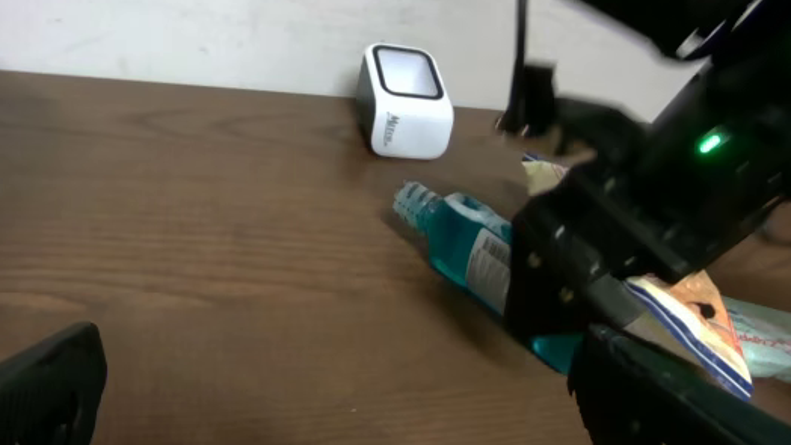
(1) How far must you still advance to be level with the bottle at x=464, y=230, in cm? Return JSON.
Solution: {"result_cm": 22.3}
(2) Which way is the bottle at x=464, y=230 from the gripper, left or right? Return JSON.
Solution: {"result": "right"}
